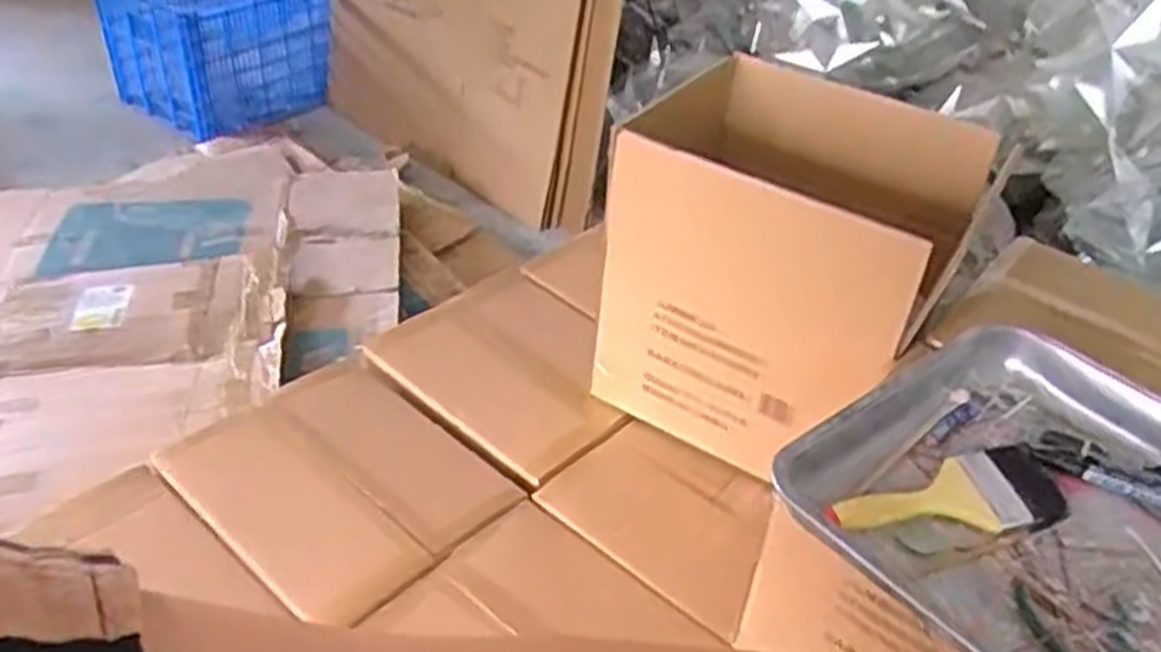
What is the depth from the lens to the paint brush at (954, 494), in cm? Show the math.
Edges: (826, 511), (1060, 489)
Real size across the view ~ 17.7 cm
Size in the image = sqrt((1060 - 826)**2 + (511 - 489)**2) = 235 px
Focal length ~ 950 px
Distance = focal length * real size / size in the image = 950 * 17.7 / 235 = 71.6 cm
